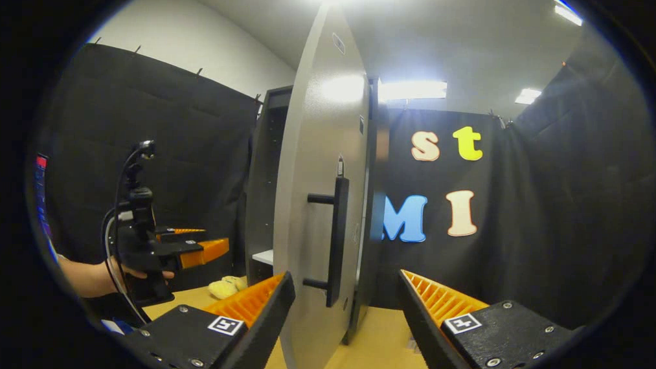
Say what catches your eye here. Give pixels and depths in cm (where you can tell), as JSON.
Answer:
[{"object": "door", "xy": [317, 202]}, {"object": "wooden table", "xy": [375, 358]}, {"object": "cabinet", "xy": [262, 190], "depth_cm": 56.7}]

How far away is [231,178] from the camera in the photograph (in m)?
1.329

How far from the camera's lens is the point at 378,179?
0.517 m

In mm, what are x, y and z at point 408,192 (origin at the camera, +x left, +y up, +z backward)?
(-448, -52, -1082)

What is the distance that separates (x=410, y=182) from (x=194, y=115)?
1493mm

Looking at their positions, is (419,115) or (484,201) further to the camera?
(419,115)

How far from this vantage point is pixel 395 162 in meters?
1.175

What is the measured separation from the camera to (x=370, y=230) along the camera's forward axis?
46.9cm

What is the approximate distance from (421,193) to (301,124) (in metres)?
1.024

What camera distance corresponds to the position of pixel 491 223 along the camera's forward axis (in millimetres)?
803

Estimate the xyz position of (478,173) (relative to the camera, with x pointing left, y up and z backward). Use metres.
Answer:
(-0.854, 0.067, -0.953)

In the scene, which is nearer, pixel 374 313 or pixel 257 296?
pixel 257 296

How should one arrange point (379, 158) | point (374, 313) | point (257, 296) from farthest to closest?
point (374, 313) > point (379, 158) > point (257, 296)

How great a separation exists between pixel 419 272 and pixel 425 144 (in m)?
0.853

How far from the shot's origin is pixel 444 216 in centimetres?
95.4

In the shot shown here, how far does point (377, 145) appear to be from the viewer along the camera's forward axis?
492 millimetres

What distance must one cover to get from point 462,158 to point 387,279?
0.892m

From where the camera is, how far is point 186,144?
3.587ft
